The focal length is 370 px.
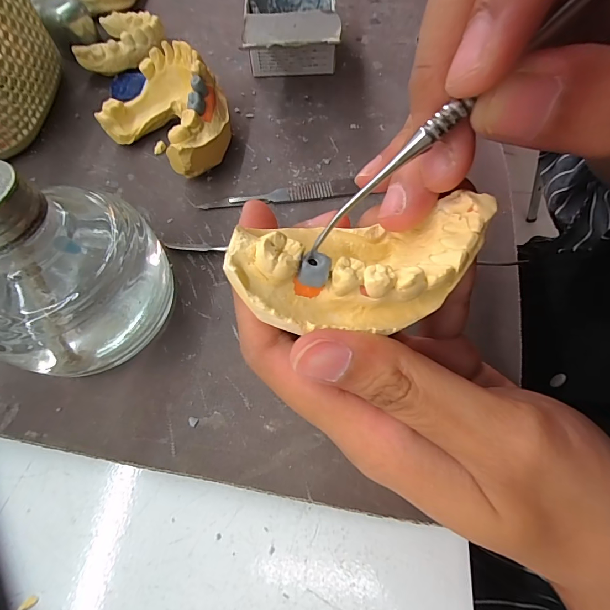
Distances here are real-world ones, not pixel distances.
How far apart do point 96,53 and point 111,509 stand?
0.859 ft

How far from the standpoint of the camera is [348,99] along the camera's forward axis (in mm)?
233

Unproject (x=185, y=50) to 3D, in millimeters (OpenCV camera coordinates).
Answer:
(-64, -136, 194)

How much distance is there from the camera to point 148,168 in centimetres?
21.0

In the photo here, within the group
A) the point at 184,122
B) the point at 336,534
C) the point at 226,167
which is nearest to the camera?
the point at 336,534

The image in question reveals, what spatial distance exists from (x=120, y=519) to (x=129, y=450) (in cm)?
2.5

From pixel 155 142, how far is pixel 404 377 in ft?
0.67

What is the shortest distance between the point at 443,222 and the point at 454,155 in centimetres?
1.8

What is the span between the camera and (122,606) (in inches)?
4.89

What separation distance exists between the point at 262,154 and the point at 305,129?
0.03 m

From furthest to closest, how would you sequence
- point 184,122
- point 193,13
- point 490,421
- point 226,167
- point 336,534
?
point 193,13 > point 226,167 > point 184,122 > point 336,534 > point 490,421

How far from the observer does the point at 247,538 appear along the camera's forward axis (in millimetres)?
132

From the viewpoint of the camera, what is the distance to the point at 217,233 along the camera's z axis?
0.620ft

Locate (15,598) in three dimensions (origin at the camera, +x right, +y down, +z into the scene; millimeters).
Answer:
(-98, 100, 124)

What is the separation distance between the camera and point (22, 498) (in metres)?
0.14

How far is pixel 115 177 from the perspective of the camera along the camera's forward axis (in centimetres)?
20.7

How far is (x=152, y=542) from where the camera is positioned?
132 mm

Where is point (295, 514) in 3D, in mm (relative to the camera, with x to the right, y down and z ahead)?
(-4, 78, 135)

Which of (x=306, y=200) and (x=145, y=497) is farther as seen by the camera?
(x=306, y=200)

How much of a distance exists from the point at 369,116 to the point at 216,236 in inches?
4.86

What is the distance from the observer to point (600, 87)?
0.221 feet

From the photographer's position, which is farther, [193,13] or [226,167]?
[193,13]

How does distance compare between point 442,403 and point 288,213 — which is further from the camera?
point 288,213
